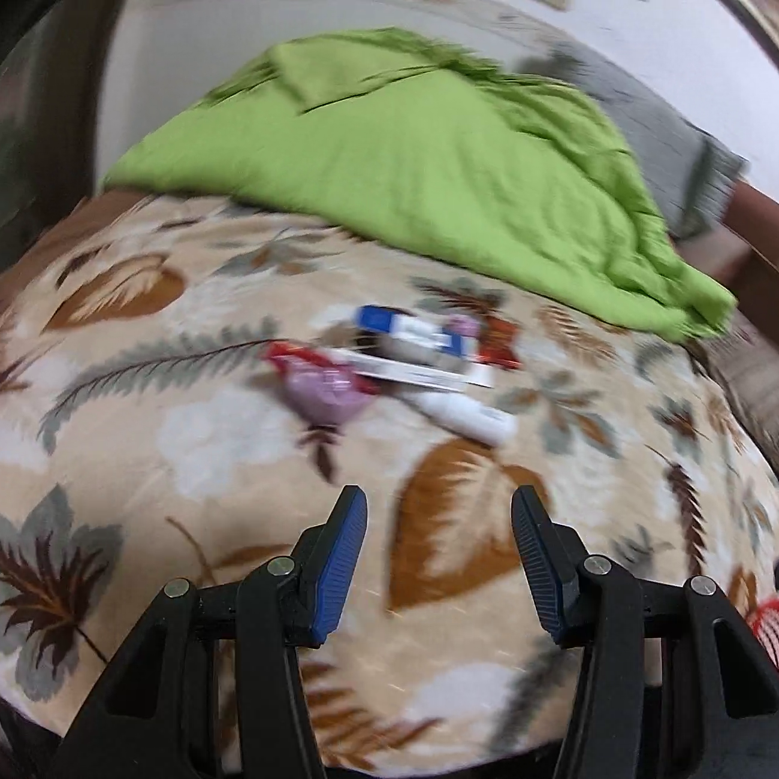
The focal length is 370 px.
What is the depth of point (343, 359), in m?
0.248
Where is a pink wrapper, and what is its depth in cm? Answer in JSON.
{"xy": [322, 395], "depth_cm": 22.9}
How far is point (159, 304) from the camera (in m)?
0.265
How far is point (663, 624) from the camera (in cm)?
6.0
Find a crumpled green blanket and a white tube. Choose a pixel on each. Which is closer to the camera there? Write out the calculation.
Crumpled green blanket: pixel (417, 156), depth ≈ 48.7 cm
White tube: pixel (470, 416), depth ≈ 29.2 cm
Comparison: 29.2 < 48.7
Closer: white tube
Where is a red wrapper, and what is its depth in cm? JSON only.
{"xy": [498, 344], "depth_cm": 38.4}
